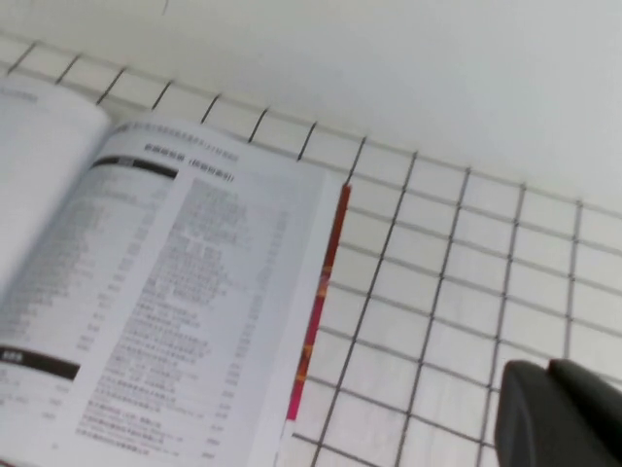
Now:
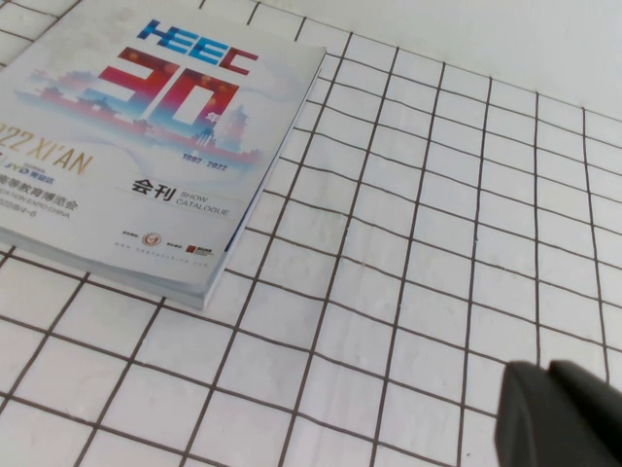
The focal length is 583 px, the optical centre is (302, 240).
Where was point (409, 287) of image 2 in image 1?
out of view
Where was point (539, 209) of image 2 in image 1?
out of view
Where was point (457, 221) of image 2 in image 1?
hidden
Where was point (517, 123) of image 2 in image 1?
[611, 265]
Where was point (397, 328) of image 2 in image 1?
out of view
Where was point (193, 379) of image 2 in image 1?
out of view
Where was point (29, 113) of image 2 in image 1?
[69, 304]
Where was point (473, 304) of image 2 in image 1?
out of view
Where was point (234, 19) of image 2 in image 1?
[289, 149]
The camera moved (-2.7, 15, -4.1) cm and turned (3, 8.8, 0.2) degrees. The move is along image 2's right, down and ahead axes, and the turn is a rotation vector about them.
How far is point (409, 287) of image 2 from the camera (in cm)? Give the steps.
Match in image 1: out of view, so can't triangulate
Depth ≈ 39.3 cm
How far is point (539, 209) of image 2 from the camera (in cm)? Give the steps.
Match in image 1: out of view, so can't triangulate
Depth ≈ 47.0 cm
